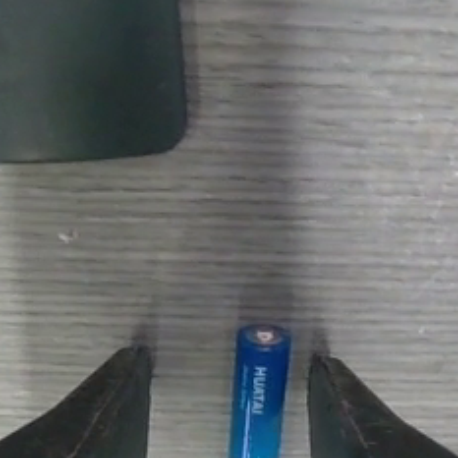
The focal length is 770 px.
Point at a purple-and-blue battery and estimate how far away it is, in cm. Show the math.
Location: (262, 352)
Edges: (231, 424), (282, 428)
Size in pixels = sqrt((282 - 231)^2 + (428 - 424)^2) = 51 px
Actual size: about 1.0 cm
Depth = focal length * actual size / size in pixels = 770 * 1.0 / 51 = 15.1 cm
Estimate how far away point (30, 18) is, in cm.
12.0
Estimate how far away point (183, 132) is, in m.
0.128
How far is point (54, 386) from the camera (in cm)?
15.2
